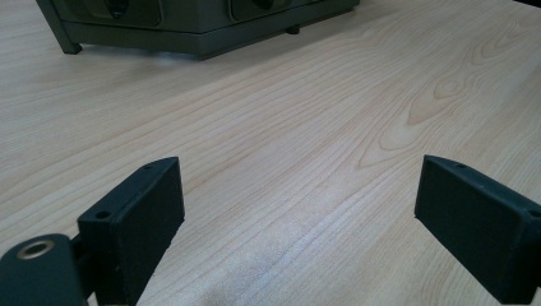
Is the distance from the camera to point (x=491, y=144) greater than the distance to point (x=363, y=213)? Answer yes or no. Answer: Yes.
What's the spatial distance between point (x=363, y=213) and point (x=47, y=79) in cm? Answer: 27.2
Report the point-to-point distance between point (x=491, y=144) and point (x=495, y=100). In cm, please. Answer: 7.1
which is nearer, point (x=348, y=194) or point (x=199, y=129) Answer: point (x=348, y=194)
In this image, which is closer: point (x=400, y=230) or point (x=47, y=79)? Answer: point (x=400, y=230)
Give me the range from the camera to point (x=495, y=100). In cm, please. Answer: 25.3
